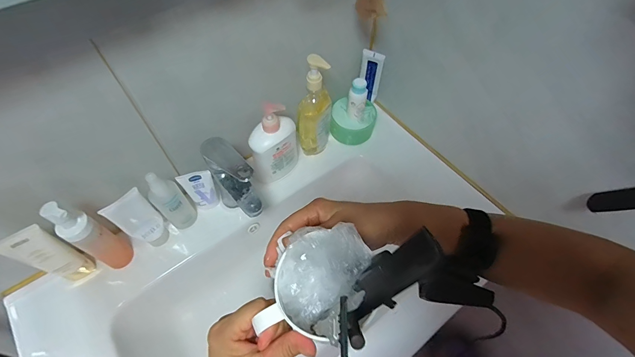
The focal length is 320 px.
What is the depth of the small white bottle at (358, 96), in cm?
65.9
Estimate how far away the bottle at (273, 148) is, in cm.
60.7
